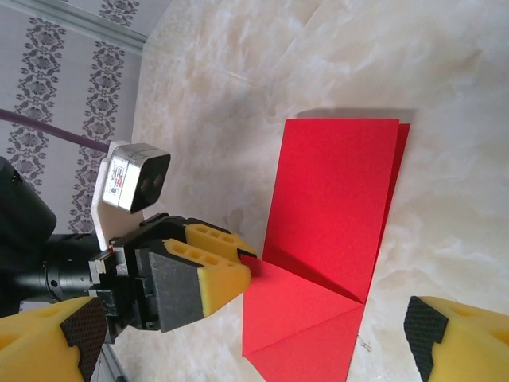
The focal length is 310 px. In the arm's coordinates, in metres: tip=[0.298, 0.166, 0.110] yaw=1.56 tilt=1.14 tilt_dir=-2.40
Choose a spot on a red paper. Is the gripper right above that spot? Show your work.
Red paper: pixel (305, 298)
Spot straight below the gripper: (430, 300)
Offset right in the image ≈ -0.082 m
Offset up in the image ≈ -0.002 m
Image right, in the arm's axes = (cos(yaw), sin(yaw)) = (cos(1.56), sin(1.56)) = (0.011, 1.000)
Image up, in the arm's axes = (-sin(yaw), cos(yaw)) = (-1.000, 0.011)
Move = offset right × image right + offset up × image up = -0.082 × (0.011, 1.000) + (-0.002) × (-1.000, 0.011) = (0.001, -0.082) m
New position = tip + move = (0.298, 0.166) + (0.001, -0.082) = (0.299, 0.084) m
Length of the move = √(0.001² + (-0.082)²) = 0.082 m
Lined up (within 0.02 m)? 0.082 ≥ 0.02, so no
